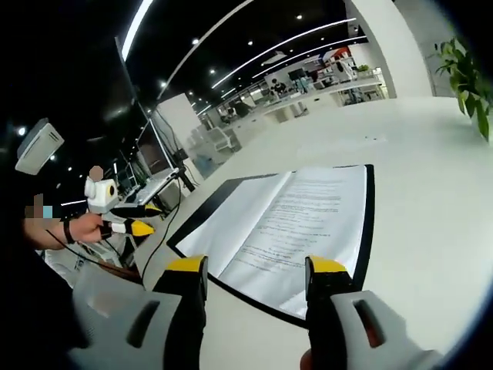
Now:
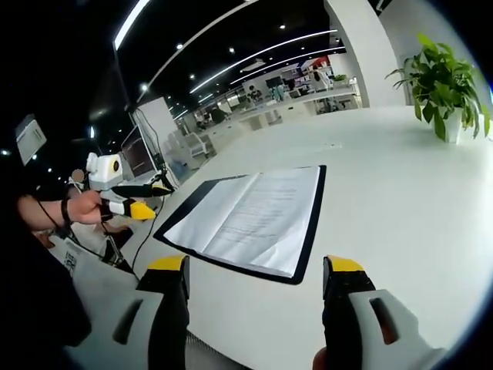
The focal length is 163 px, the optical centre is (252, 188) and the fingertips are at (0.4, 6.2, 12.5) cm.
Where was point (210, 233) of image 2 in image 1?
[231, 250]
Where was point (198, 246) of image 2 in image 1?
[214, 266]
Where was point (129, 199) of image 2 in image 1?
[129, 219]
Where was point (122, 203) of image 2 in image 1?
[123, 223]
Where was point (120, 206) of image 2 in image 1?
[121, 226]
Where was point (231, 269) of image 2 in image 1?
[255, 305]
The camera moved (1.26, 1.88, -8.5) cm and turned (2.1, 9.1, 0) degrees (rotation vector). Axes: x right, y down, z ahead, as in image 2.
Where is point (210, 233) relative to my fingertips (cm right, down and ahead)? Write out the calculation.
Match in image 1: (231, 250)
Lens distortion: small
Corrected for the turn = (231, 250) rotated by (-2.1, -9.1, 0) degrees = (203, 259)
Shift in y = 259 - 233 = 26 px
Pixels from centre = 259 - 188 = 71 px
Depth = (focal length * move down - pixels from centre * move ahead) / shift = (163 * 1.88 - 71 * (-8.5)) / 26 = (306.44 - (-603.5)) / 26 = 909.94 / 26 = 35.0 cm
Right of the camera ≈ -9.5 cm
Down from the camera ≈ 10.1 cm
From the fingertips = (right, down, depth) - fingertips = (-9.5, 10.1, 35.0) - (0.4, 6.2, 12.5) = (-9.9, 3.9, 22.5) cm
Would the fingertips close on that exact spot? no
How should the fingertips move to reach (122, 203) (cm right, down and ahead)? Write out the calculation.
Match in image 1: (123, 223)
Lens distortion: too large to triangulate
Depth ≈ 21.9 cm
Right of the camera ≈ -22.8 cm
Down from the camera ≈ 2.6 cm
From the fingertips = (right, down, depth) - fingertips = (-22.8, 2.6, 21.9) - (0.4, 6.2, 12.5) = (-23.2, -3.6, 9.4) cm
Would the fingertips close on that exact spot? no
